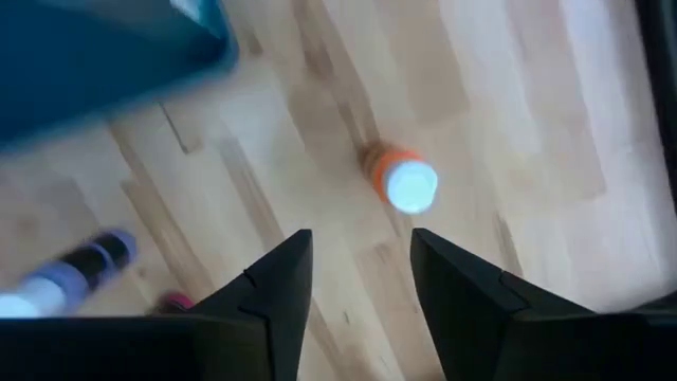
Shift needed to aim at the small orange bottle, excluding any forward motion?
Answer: Right 2.2 cm / up 0.0 cm
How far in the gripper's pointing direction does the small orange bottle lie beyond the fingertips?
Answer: 7.2 cm
